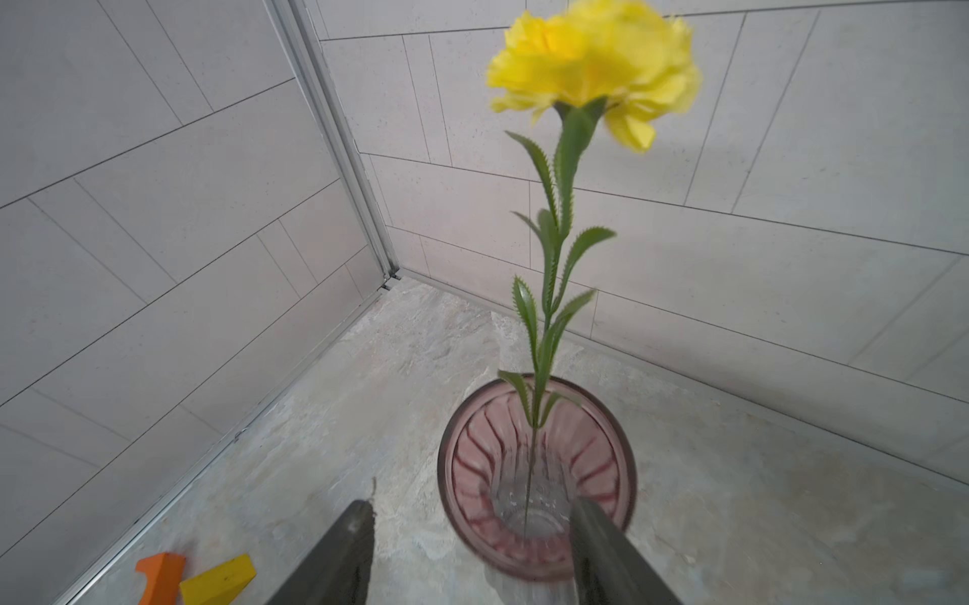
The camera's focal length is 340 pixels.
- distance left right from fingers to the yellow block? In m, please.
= left: 0.257
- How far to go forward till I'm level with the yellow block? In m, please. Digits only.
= 0.140
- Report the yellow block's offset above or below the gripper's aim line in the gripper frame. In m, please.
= down: 0.309
